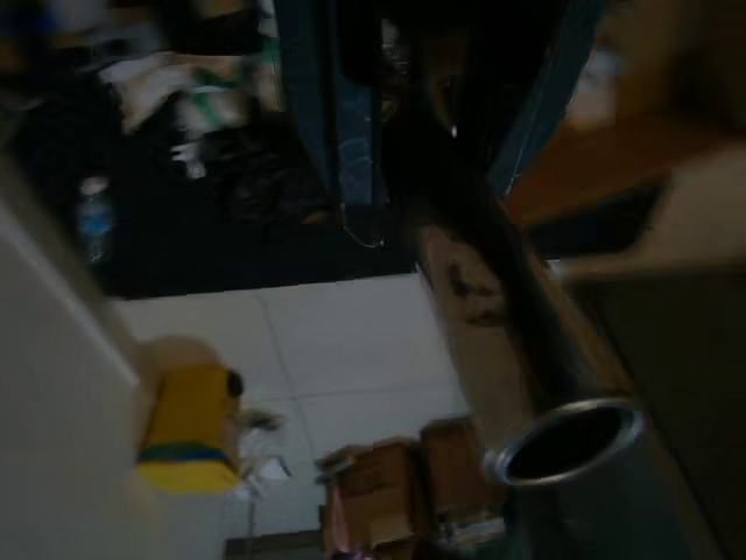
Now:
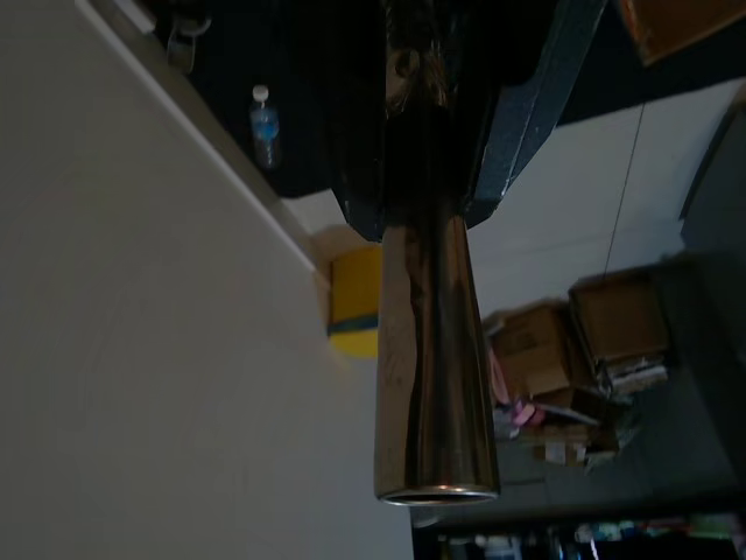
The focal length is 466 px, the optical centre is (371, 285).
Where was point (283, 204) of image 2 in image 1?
[110, 305]
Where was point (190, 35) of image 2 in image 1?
[15, 109]
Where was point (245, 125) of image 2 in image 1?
[71, 217]
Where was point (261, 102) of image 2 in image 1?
[90, 195]
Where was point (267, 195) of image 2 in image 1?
[90, 293]
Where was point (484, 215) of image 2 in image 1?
on the gripper
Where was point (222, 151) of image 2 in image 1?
[34, 237]
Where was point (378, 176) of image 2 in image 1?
on the gripper
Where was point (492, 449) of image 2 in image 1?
on the gripper
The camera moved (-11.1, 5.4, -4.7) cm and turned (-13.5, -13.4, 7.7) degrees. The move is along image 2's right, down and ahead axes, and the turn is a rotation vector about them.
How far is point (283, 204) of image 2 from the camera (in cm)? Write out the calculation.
Same point in image 1: (110, 305)
Lens distortion: small
Corrected for the turn = (110, 305) rotated by (13.5, 13.4, -7.7) degrees = (234, 223)
Parallax in x = 234 - 283 = -49 px
Pixels from centre = 234 - 371 = -137 px
Depth = (focal length · move right - pixels from centre · move ahead) / parallax = (466 · (-11.1) - (-137) · (-4.7)) / (-49) = (-5172.6 - 643.9) / (-49) = -5816.5 / (-49) = 118.7 cm
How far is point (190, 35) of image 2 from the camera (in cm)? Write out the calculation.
Same point in image 1: (15, 109)
Lens distortion: small
Corrected for the turn = (15, 109) rotated by (13.5, 13.4, -7.7) degrees = (112, 50)
Parallax in x = 112 - 190 = -78 px
Pixels from centre = 112 - 371 = -259 px
Depth = (focal length · move right - pixels from centre · move ahead) / parallax = (466 · (-11.1) - (-259) · (-4.7)) / (-78) = (-5172.6 - 1217.3) / (-78) = -6389.9 / (-78) = 81.9 cm
